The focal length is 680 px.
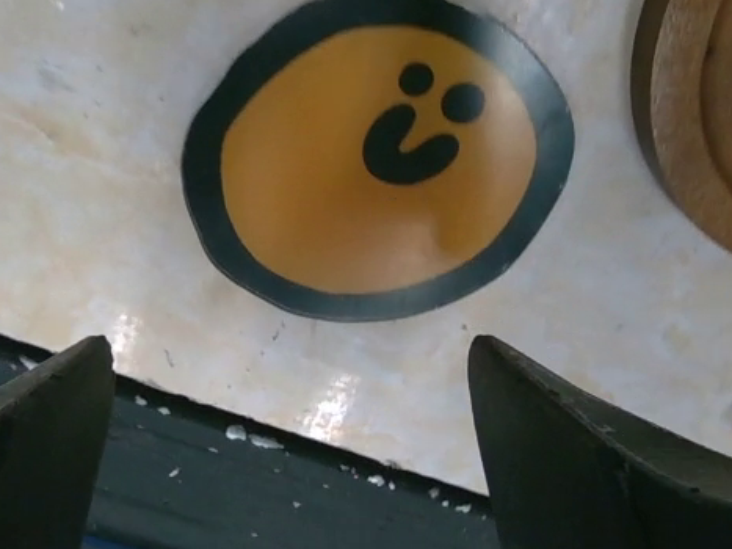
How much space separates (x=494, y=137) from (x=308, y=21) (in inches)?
1.98

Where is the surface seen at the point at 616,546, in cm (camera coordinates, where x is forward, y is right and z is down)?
(8.4, 3.0, 3.2)

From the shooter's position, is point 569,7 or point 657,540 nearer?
point 657,540

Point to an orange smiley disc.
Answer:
[378, 154]

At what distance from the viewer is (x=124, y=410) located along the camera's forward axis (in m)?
0.196

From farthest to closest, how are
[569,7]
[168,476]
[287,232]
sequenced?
[168,476] > [287,232] > [569,7]

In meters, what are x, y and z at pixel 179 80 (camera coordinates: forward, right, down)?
(0.151, -0.043, -0.044)

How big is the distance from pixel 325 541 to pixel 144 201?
4.98 inches

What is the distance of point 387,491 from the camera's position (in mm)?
213

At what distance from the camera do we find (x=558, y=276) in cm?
17.9

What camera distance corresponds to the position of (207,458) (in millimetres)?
205

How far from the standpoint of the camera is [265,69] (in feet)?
0.493

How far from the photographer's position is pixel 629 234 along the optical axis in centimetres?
17.4

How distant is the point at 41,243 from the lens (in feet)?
0.558

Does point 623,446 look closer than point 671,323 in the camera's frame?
Yes

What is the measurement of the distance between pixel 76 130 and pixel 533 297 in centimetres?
12.3

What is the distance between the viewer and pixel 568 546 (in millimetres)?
99

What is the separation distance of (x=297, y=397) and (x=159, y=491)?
0.057 m
